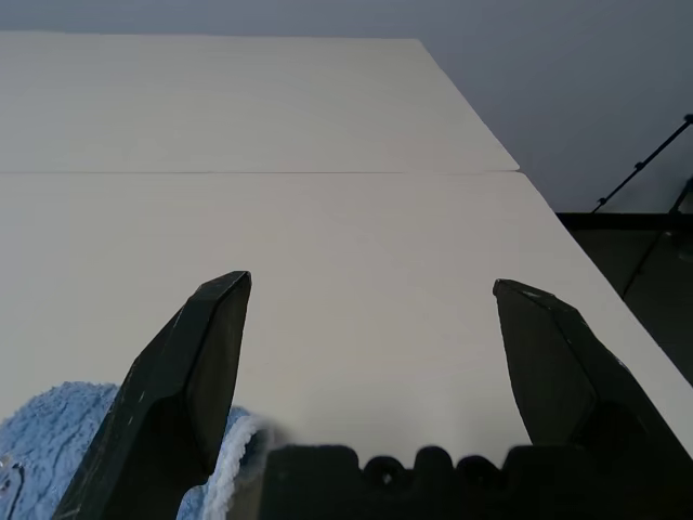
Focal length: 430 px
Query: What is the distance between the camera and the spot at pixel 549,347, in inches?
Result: 3.7 inches
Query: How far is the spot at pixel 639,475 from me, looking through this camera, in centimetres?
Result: 6.7 centimetres
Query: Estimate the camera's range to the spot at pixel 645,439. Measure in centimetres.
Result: 6.8 centimetres
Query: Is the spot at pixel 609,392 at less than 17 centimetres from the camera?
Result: yep
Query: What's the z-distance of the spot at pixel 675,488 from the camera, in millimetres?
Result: 62 millimetres
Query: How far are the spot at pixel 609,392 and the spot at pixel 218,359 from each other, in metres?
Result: 0.077 metres
